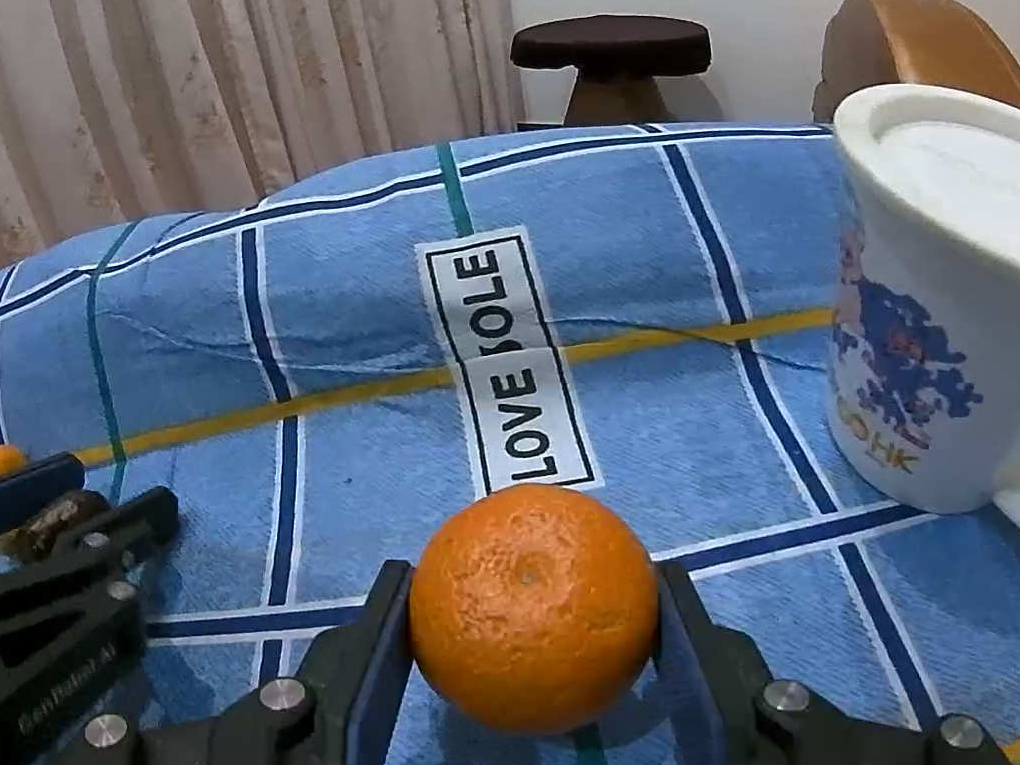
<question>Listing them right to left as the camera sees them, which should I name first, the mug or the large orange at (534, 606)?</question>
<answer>the mug</answer>
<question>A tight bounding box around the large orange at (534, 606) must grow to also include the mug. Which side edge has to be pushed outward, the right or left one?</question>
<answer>right</answer>
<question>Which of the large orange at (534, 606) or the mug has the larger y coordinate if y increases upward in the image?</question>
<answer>the mug</answer>
